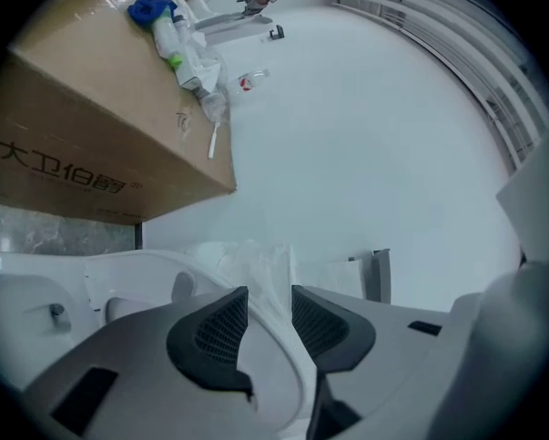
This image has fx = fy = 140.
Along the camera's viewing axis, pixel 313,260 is 15 inches out.
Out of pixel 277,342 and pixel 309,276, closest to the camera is pixel 277,342.
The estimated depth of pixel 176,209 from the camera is 20 inches.
